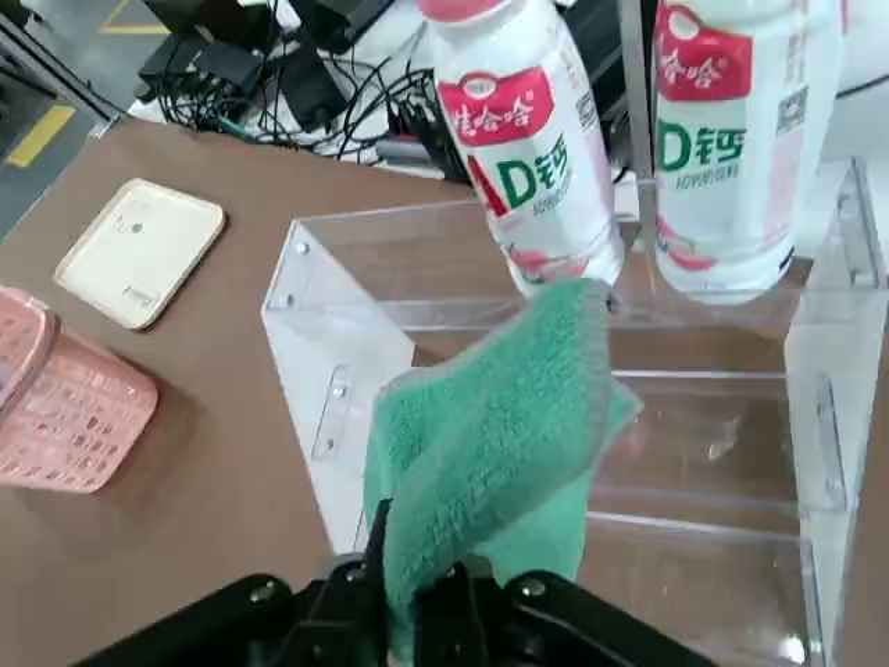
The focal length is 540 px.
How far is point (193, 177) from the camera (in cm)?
88.9
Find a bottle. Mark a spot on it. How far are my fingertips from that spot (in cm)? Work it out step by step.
Where the fingertips would meet: pixel (416, 524), depth: about 15.6 cm
Bottle: pixel (510, 75), depth: about 18.5 cm
Ahead = object depth - fingertip depth = 18.5 - 15.6 = 2.9 cm
Right of the fingertips: about 3.1 cm
Down from the fingertips: about -14.5 cm
Distance = sqrt(ahead^2 + right^2 + down^2) = sqrt(2.9^2 + 3.1^2 + (-14.5)^2) = 15.1 cm
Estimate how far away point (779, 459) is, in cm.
40.5
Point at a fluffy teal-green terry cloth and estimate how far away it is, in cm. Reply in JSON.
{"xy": [489, 441], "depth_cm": 12.7}
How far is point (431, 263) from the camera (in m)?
0.412
